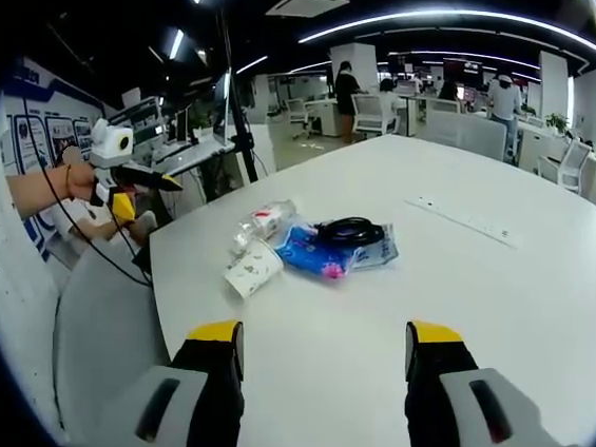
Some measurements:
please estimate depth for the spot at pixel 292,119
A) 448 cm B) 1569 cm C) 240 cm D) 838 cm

A)

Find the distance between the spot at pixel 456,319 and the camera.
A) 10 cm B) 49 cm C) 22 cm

C)

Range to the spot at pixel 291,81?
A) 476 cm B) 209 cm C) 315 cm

A)

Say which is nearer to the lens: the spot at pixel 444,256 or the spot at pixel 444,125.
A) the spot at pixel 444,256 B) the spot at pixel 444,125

A)

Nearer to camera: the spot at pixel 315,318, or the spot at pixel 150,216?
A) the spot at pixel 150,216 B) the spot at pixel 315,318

B)

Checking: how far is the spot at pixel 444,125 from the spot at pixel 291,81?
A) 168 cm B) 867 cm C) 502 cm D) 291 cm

C)

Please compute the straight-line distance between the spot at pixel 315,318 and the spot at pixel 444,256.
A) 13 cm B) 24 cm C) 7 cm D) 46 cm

B)

